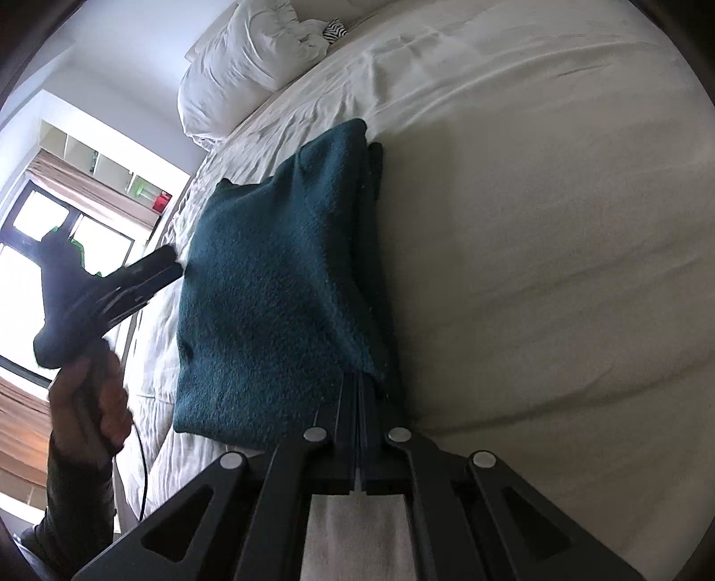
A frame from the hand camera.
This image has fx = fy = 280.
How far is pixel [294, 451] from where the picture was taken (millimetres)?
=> 68 millimetres
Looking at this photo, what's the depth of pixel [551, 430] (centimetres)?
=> 7.6 centimetres
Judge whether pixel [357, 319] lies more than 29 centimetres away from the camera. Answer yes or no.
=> no
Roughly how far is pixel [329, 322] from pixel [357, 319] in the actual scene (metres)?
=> 0.017 metres
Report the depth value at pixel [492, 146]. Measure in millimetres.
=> 136 millimetres
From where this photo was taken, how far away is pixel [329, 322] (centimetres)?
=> 13.7 centimetres
